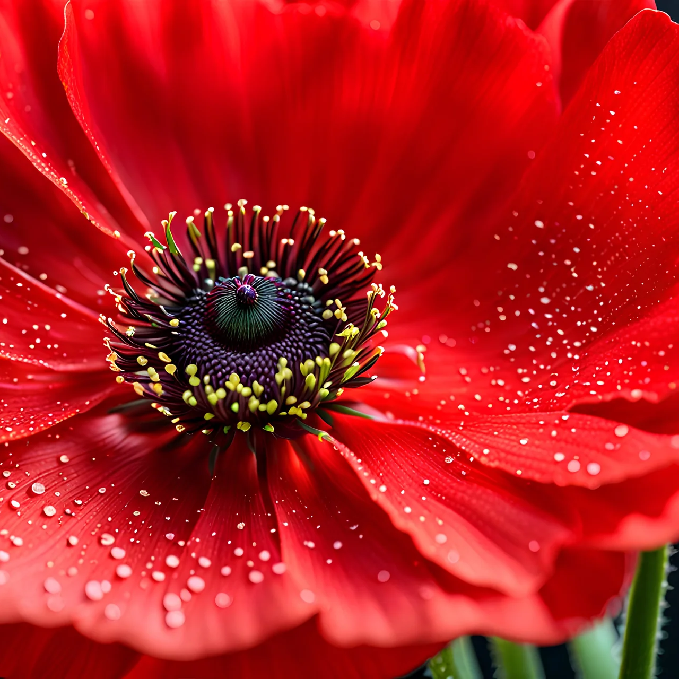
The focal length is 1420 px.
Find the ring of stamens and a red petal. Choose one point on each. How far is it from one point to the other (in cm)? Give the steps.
Ring of stamens: at (249, 321), depth ≈ 12.2 cm
Red petal: at (607, 255), depth ≈ 11.6 cm
Offset in the image plane ≈ 3.0 cm
Depth offset = 12.2 − 11.6 = 0.6 cm
Straight-line distance = √(offset in the image plane² + depth offset²) = √(3.0² + 0.6²) = 3.1 cm
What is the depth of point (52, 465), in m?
0.11
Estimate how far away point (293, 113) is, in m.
0.13
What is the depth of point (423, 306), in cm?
13.1
